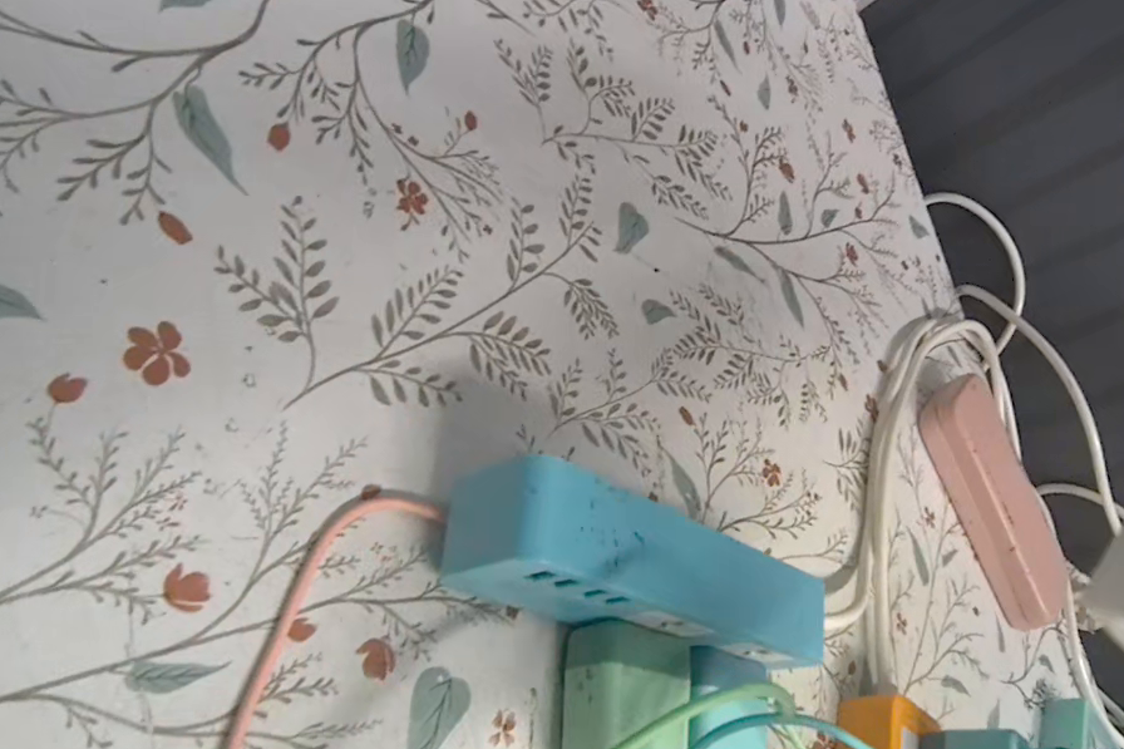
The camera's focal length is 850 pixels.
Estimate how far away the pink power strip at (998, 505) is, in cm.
55.0
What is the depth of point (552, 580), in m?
0.253
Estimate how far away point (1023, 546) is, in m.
0.567
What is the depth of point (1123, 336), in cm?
67.7
